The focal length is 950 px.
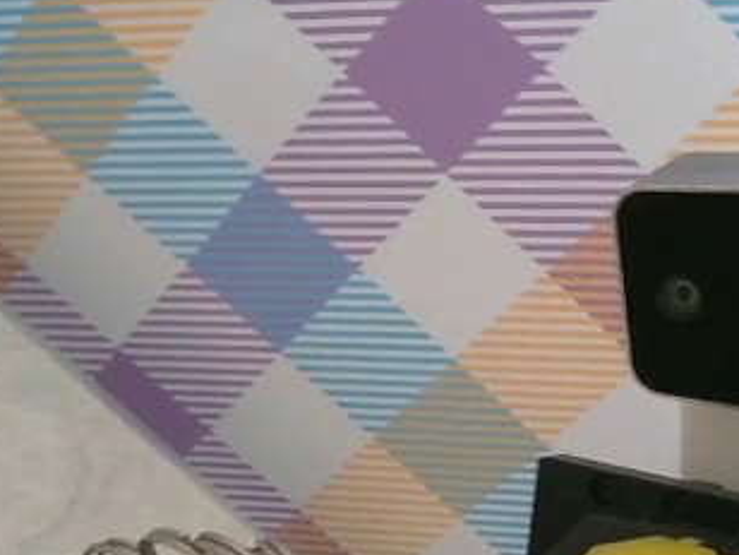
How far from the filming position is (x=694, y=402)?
170 millimetres

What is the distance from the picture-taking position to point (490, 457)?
64.8 cm

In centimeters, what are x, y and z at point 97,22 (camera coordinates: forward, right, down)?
(63.8, -17.0, -15.8)

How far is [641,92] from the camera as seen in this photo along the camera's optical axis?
0.554 m

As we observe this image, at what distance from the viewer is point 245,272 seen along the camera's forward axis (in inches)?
25.97

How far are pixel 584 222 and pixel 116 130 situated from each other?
31.3 centimetres

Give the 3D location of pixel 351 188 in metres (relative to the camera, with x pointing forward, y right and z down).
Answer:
(0.622, -0.010, -0.056)

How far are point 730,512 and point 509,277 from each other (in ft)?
1.468

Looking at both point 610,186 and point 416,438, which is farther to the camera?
point 416,438

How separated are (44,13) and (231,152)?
14.6 cm

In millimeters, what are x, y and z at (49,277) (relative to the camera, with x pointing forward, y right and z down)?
(704, -227, 2)

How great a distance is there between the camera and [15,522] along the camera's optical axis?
0.519 meters

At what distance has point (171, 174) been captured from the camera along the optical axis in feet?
2.147

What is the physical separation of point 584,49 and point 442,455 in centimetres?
28.6

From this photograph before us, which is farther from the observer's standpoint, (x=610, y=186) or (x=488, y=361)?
(x=488, y=361)

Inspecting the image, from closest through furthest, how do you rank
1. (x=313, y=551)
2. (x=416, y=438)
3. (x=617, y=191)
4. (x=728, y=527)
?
(x=728, y=527) < (x=617, y=191) < (x=416, y=438) < (x=313, y=551)

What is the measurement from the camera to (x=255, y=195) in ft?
2.107

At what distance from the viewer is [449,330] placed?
631 mm

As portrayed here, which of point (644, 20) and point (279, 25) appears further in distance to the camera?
point (279, 25)

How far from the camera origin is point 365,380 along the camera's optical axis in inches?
25.89

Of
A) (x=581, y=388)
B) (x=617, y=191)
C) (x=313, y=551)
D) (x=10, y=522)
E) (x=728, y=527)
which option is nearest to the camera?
(x=728, y=527)

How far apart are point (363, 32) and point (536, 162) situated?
0.426 ft
